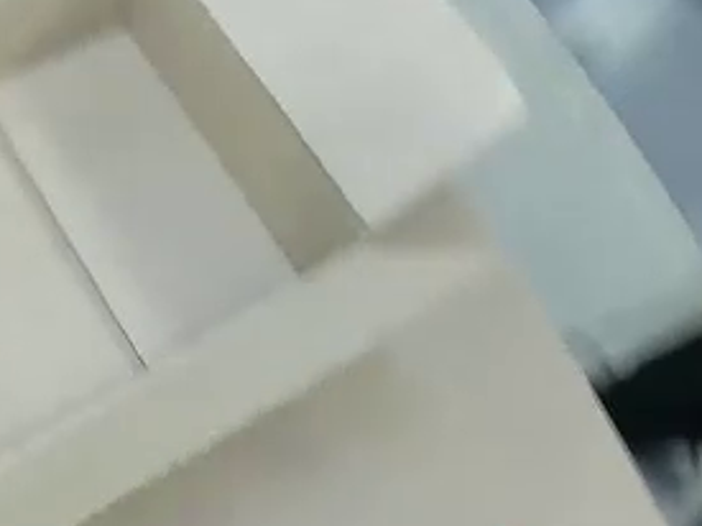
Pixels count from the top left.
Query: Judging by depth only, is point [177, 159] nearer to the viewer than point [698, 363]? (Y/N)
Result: Y
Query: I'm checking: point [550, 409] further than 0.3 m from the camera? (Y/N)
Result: Y
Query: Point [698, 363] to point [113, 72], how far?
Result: 0.97 m
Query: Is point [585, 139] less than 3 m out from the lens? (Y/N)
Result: Y
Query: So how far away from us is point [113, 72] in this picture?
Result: 0.63 m
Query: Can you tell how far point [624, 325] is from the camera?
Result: 1.78 m
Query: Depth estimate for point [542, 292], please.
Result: 1.75 m
